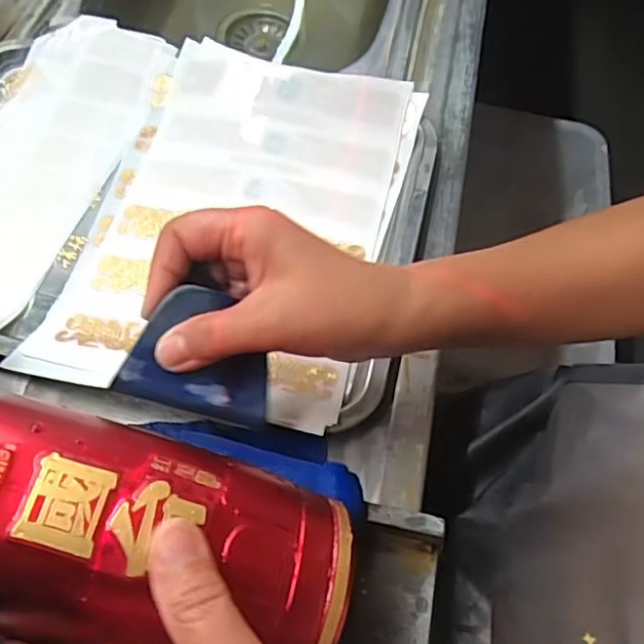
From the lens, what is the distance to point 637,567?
225 mm

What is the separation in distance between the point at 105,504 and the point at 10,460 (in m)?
0.036

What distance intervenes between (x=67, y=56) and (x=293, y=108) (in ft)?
0.672

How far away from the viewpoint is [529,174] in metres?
1.181

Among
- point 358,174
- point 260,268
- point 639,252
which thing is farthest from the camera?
point 358,174

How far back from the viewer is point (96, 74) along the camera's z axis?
20.30 inches

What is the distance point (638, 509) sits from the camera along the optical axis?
0.220m

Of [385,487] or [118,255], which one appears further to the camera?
[118,255]

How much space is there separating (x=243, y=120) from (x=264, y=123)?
17 mm

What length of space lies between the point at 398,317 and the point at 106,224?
0.249 m

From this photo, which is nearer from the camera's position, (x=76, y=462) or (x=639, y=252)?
(x=76, y=462)

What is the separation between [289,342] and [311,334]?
11 millimetres

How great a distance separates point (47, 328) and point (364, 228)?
0.220 meters

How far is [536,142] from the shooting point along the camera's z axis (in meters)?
1.168

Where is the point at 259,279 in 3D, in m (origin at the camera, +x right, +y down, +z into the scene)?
(-0.029, -0.019, 0.281)

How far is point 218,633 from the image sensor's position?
0.611 ft

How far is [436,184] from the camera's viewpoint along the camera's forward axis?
46.2 cm

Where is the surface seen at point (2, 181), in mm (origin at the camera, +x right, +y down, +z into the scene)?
(-244, -107, 462)

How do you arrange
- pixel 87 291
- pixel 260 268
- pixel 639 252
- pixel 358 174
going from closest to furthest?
pixel 260 268, pixel 639 252, pixel 87 291, pixel 358 174

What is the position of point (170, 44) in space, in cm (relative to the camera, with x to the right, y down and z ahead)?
(-12.7, -23.0, 51.7)

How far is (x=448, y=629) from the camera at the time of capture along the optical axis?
0.331 meters

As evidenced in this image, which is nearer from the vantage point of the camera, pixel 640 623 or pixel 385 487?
pixel 640 623

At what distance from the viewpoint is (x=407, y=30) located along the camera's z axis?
0.577m
